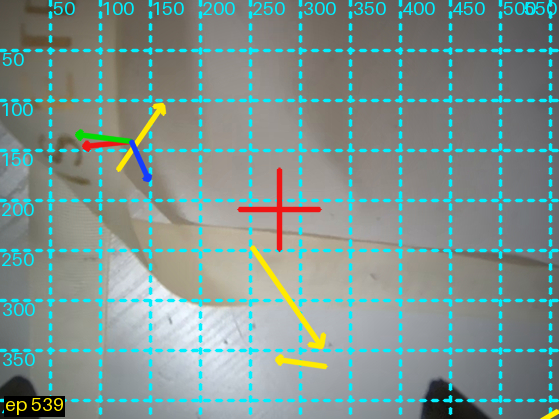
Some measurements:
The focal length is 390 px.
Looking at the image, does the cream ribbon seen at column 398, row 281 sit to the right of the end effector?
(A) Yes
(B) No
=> (A)
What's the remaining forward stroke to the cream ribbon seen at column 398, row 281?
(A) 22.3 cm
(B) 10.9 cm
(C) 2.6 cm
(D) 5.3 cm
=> (D)
